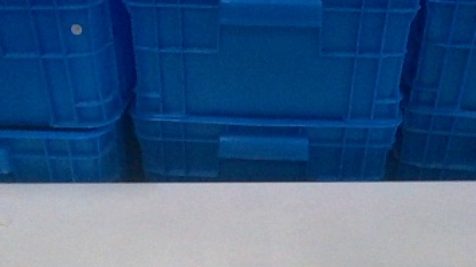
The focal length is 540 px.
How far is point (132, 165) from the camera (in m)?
0.670
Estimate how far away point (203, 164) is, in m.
0.652
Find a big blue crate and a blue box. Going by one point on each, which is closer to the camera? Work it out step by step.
Big blue crate: pixel (291, 44), depth ≈ 57.3 cm
Blue box: pixel (181, 146), depth ≈ 64.0 cm
Comparison: 57.3 < 64.0
Closer: big blue crate
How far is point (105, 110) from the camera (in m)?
0.580
